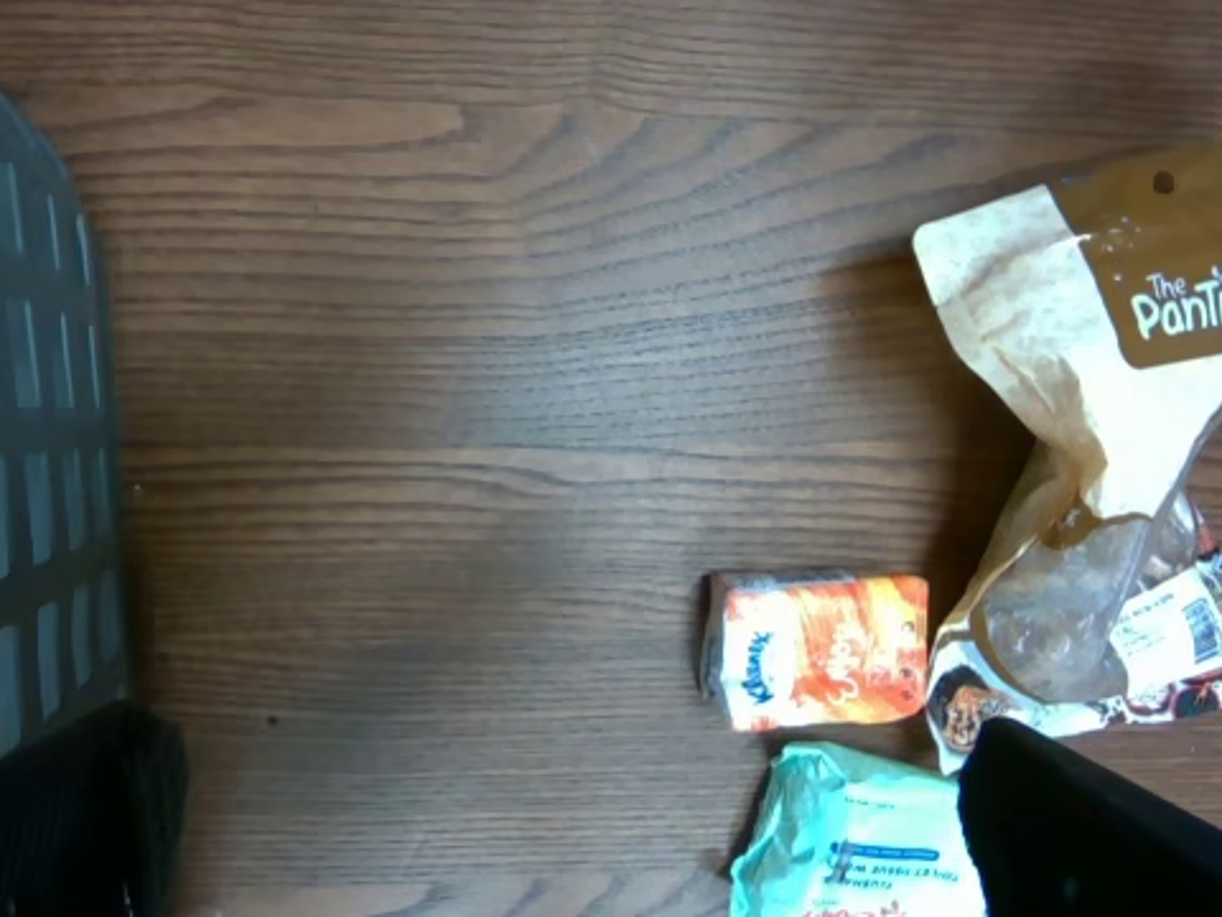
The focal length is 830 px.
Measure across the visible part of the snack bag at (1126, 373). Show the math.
Real span ≈ 18.6 cm
Opposite edges: (1118, 165), (1139, 691)
Span in the image = √((1139 - 1118)² + (691 - 165)²) = 526 px
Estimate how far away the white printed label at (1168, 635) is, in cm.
30.8
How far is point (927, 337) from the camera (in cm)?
31.8
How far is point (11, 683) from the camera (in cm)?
17.8
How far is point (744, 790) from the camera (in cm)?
31.8
